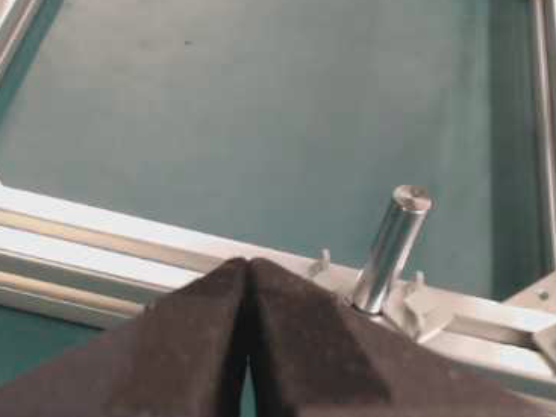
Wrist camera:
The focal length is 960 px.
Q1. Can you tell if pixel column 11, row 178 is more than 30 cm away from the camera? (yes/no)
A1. Yes

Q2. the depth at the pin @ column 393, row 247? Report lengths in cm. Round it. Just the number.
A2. 31

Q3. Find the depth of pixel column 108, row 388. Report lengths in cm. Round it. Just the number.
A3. 9

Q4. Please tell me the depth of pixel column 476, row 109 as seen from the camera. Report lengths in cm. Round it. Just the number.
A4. 47

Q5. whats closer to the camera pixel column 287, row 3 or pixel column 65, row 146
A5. pixel column 65, row 146

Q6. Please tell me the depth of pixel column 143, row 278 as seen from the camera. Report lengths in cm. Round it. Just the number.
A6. 33

